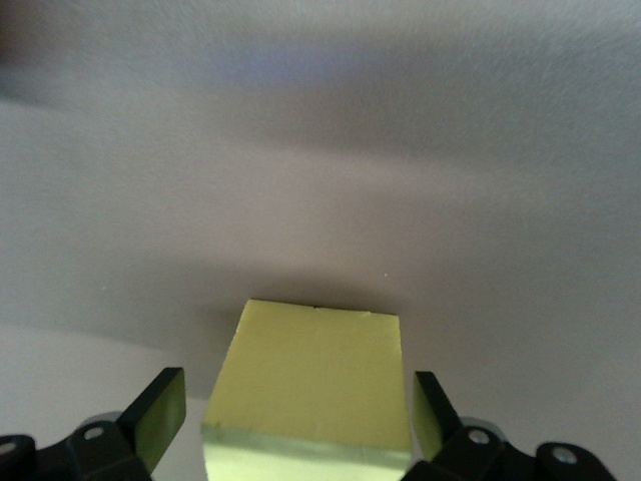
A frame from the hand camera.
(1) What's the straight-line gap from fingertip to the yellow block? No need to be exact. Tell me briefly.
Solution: Estimated at 47mm.
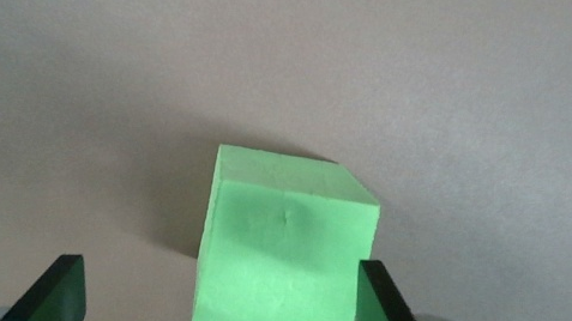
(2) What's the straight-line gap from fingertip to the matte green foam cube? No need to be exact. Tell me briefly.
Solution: Estimated at 32mm.
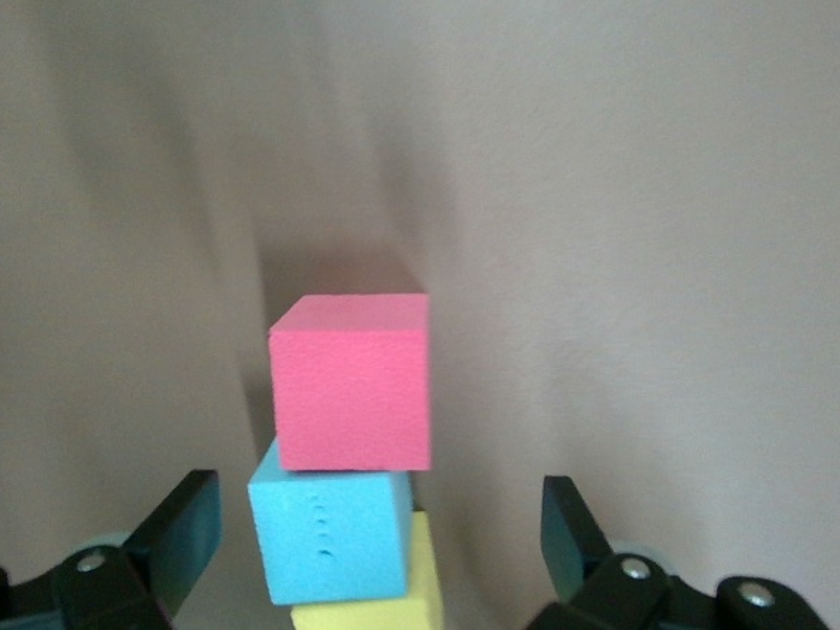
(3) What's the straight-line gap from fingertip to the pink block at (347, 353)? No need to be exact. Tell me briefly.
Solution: Estimated at 57mm.
